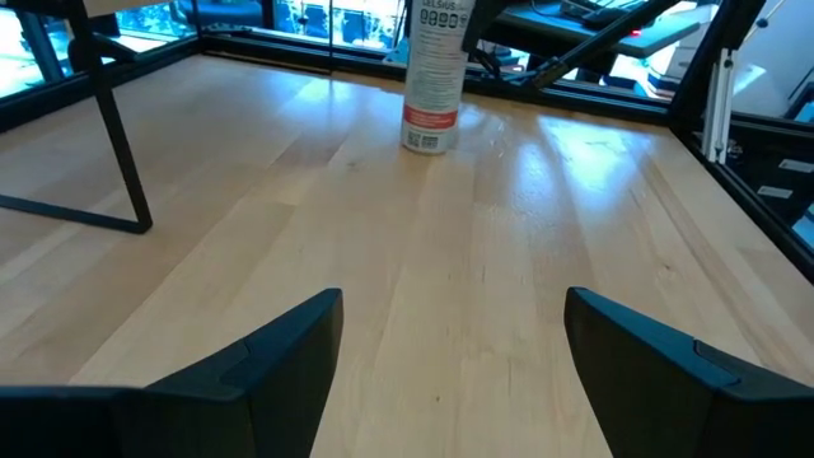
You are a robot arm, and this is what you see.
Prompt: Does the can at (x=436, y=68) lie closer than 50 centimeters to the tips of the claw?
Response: yes

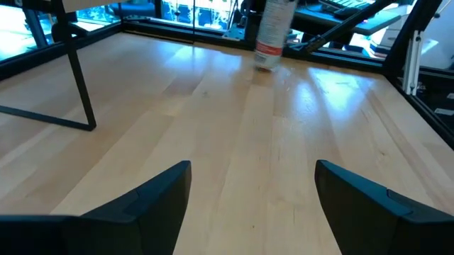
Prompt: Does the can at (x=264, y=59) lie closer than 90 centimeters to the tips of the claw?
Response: yes

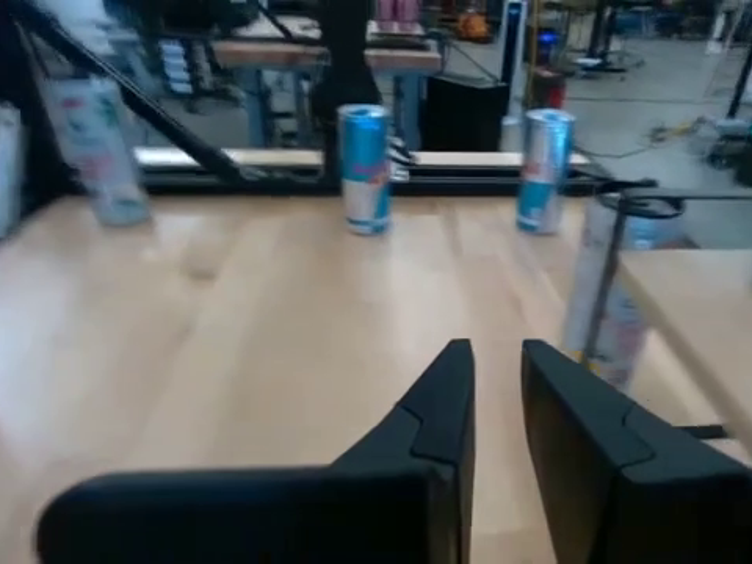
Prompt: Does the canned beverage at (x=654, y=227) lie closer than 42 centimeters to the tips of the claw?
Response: yes

